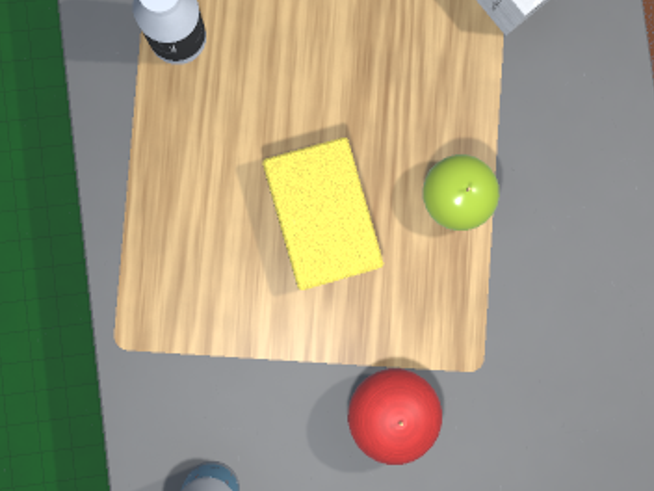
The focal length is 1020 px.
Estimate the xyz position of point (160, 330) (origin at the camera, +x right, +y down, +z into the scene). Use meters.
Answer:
(-0.140, 0.071, 0.873)

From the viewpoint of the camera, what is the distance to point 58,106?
1556 millimetres

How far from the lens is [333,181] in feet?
2.788

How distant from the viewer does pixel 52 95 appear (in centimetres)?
155.6

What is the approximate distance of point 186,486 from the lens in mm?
793

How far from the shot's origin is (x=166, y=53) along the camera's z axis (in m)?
0.836

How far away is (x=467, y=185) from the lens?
82.9cm

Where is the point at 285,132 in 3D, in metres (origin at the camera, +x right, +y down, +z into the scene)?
(-0.036, -0.097, 0.883)

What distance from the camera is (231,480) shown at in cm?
83.2

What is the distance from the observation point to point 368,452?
0.827 m

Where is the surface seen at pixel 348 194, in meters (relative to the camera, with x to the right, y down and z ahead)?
(0.018, -0.043, 0.850)

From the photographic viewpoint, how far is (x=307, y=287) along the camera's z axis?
0.847 metres
